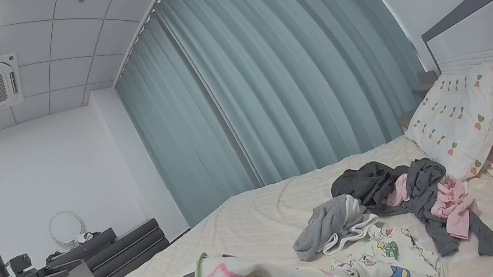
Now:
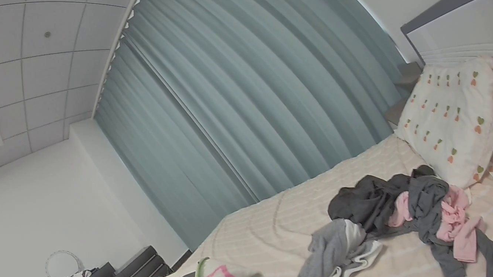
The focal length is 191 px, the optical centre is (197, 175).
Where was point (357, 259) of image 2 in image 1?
[353, 229]
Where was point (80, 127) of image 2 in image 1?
[101, 95]
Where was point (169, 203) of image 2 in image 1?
[178, 179]
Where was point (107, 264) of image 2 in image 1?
[109, 229]
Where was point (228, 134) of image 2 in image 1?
[245, 117]
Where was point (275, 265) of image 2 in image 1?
[274, 235]
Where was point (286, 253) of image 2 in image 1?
[287, 225]
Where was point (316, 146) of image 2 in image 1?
[328, 139]
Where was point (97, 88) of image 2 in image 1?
[122, 59]
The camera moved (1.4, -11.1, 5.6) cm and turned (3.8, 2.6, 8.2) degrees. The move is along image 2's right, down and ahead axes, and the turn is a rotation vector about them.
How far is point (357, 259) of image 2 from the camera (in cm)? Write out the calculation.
Same point in image 1: (353, 229)
Lens distortion: too large to triangulate
Depth by eye ≈ 39.9 cm
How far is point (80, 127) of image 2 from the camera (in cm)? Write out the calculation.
Same point in image 1: (101, 95)
Lens distortion: too large to triangulate
Depth by eye ≈ 292.2 cm
